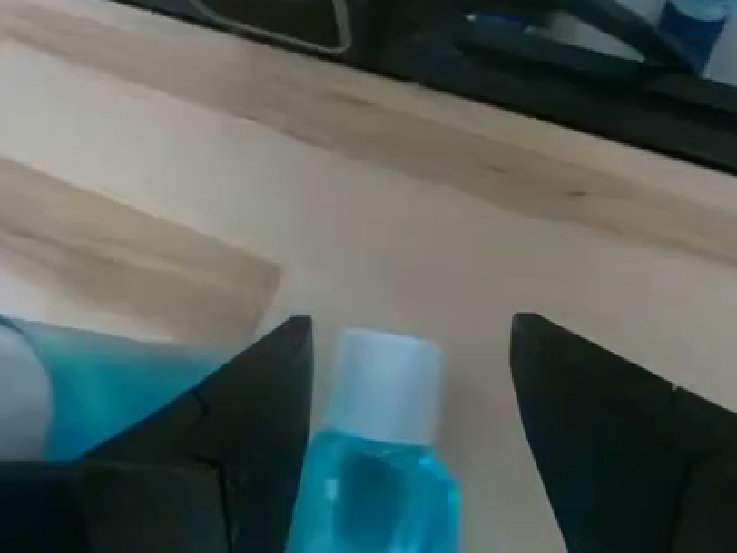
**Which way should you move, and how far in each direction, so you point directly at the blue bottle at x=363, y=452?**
10 millimeters left and 18 millimeters down

